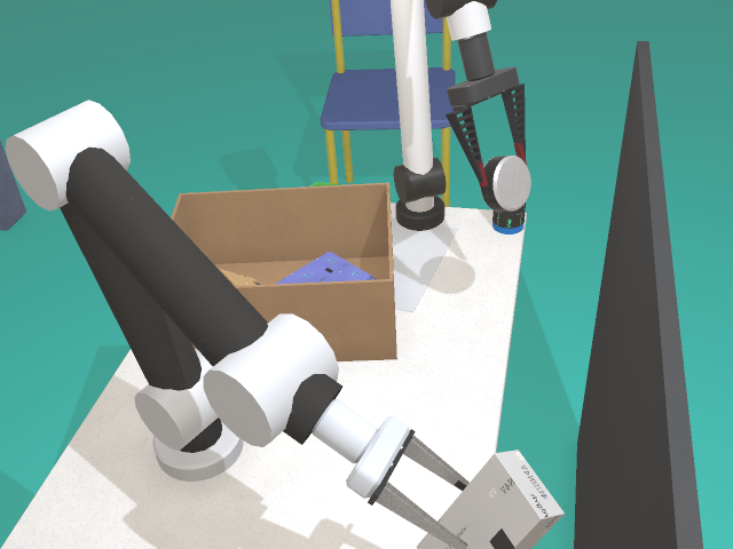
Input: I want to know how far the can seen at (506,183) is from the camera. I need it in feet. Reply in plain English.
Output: The can seen at (506,183) is at a depth of 4.1 ft.
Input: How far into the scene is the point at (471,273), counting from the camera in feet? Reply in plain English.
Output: The distance between the lens and the point at (471,273) is 5.2 ft.
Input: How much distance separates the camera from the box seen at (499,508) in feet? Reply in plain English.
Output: The camera sees the box seen at (499,508) at a depth of 2.8 ft.
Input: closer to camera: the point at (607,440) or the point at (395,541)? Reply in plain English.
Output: Between the point at (395,541) and the point at (607,440), the nearer to the camera turns out to be the point at (395,541).
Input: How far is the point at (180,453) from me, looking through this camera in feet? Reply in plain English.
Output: The distance between the lens and the point at (180,453) is 4.0 ft.
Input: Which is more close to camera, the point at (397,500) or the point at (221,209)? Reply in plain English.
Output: Measured from the camera, the closer of the point at (397,500) and the point at (221,209) is the point at (397,500).
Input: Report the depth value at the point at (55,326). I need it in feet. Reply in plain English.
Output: The distance from the camera to the point at (55,326) is 8.6 ft.
